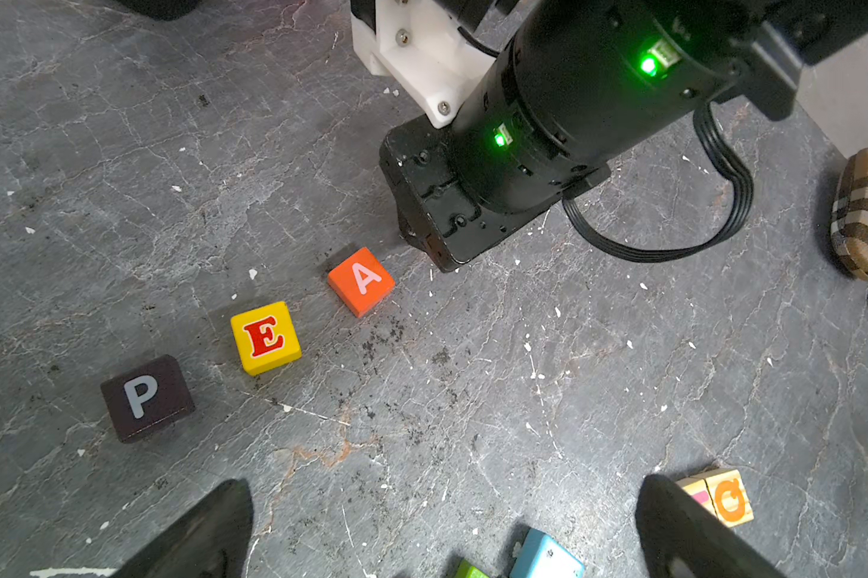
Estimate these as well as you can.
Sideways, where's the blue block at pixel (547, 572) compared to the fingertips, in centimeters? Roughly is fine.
6 cm to the right.
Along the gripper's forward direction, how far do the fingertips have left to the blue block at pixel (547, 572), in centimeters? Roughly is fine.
Approx. 6 cm.
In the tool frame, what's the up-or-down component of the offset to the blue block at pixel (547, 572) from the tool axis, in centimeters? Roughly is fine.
14 cm down.
